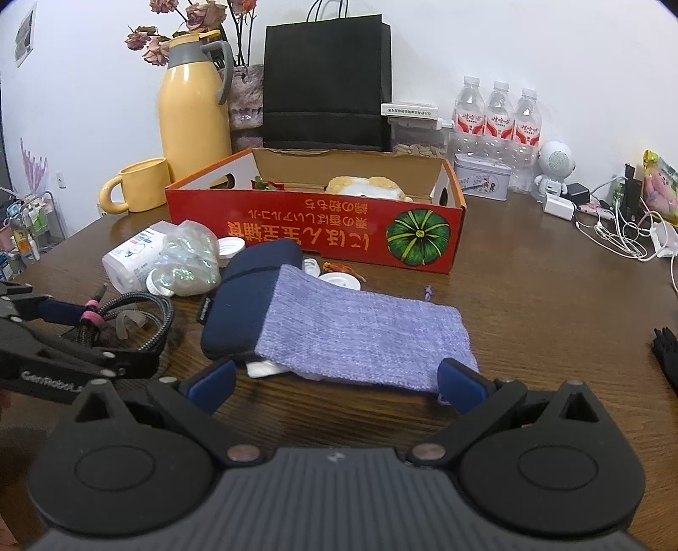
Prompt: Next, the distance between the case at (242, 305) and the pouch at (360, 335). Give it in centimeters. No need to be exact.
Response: Somewhere around 8 centimeters.

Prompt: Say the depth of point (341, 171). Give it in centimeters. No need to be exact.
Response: Approximately 49 centimeters.

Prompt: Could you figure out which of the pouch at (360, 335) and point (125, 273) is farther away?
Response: Point (125, 273), I'd say.

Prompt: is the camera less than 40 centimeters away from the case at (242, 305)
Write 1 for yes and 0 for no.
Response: 1

